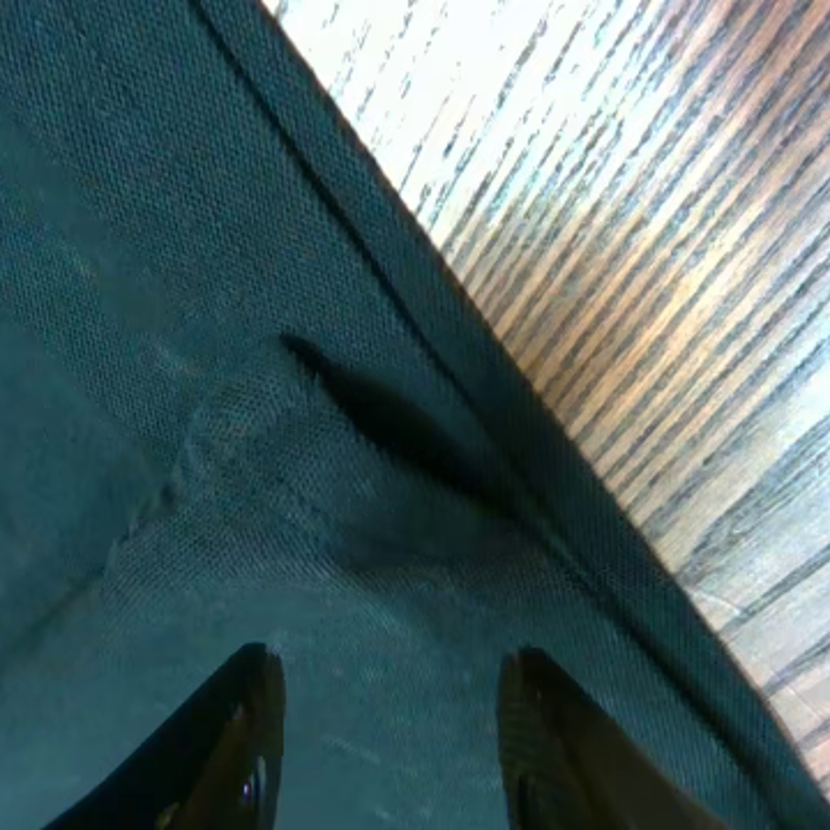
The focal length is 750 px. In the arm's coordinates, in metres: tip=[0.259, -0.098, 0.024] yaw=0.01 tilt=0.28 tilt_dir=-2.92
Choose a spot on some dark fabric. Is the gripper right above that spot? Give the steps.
Dark fabric: at (104, 423)
Where the gripper would land: (434, 554)
Gap right in the picture ≈ -0.063 m
Gap up in the picture ≈ 0.011 m
Picture right, in the arm's axes = (cos(yaw), sin(yaw)) = (cos(0.01), sin(0.01)) = (1.000, 0.010)
Picture up, in the arm's axes = (-sin(yaw), cos(yaw)) = (-0.010, 1.000)
Move = gap right × picture right + gap up × picture up = -0.063 × (1.000, 0.010) + 0.011 × (-0.010, 1.000) = (-0.063, 0.010) m
New position = tip + move = (0.259, -0.098) + (-0.063, 0.010) = (0.196, -0.088) m
Length of the move = √((-0.063)² + 0.010²) = 0.064 m
Lined up (within 0.02 m)? 0.064 ≥ 0.02, so no
